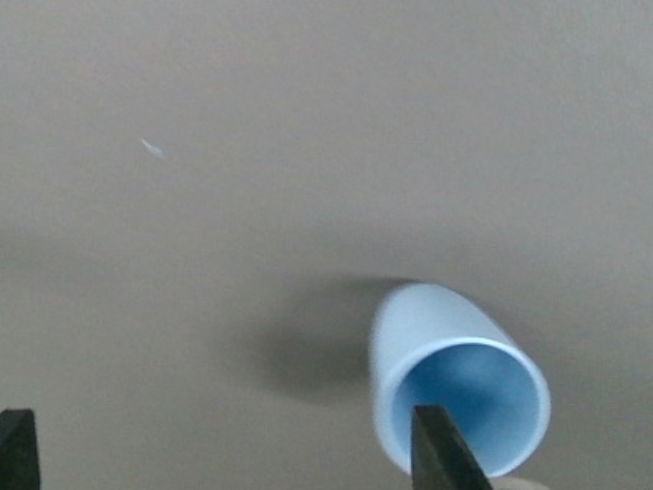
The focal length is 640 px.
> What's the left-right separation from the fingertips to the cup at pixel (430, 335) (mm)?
It comes to 90mm right.
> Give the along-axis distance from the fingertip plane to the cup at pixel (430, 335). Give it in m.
0.149m ahead.
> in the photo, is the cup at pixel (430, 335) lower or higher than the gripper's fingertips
In the photo, the cup at pixel (430, 335) appears higher than the gripper's fingertips.
